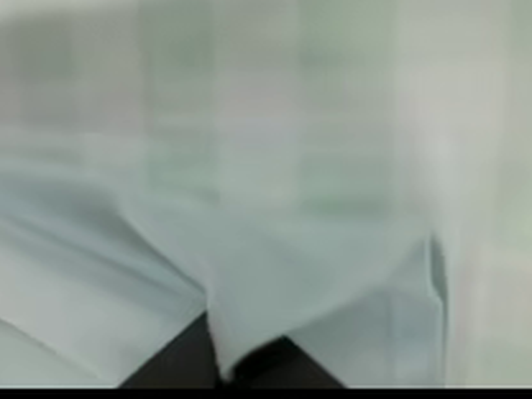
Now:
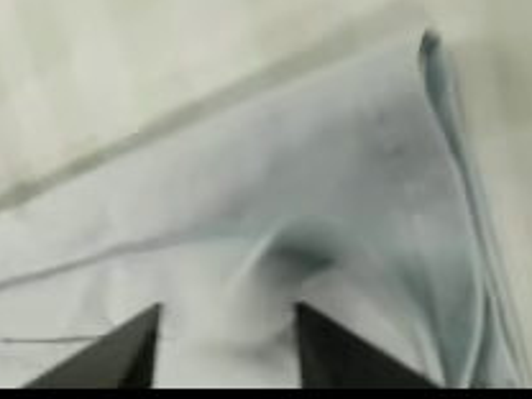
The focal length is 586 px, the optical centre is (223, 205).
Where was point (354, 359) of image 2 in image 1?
on the gripper
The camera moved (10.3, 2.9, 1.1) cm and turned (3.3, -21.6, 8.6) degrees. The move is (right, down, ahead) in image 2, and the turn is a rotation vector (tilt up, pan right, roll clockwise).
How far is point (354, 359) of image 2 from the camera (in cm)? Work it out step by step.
Same point in image 1: it moves with the camera, so can't triangulate
Estimated depth: about 14.8 cm
